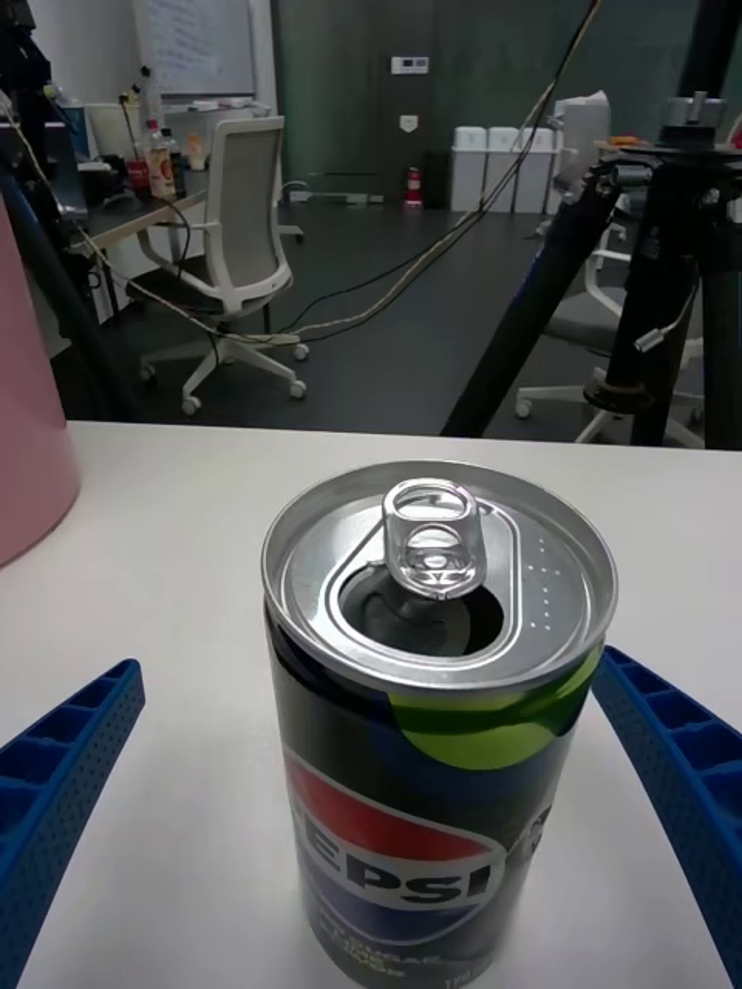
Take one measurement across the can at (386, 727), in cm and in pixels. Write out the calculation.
True size ≈ 4.6 cm
Edges: (281, 736), (580, 713)
Size in pixels = sqrt((580 - 281)^2 + (736 - 713)^2) = 300 px
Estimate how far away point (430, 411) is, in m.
2.286
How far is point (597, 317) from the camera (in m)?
1.795
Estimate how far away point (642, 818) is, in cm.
16.0
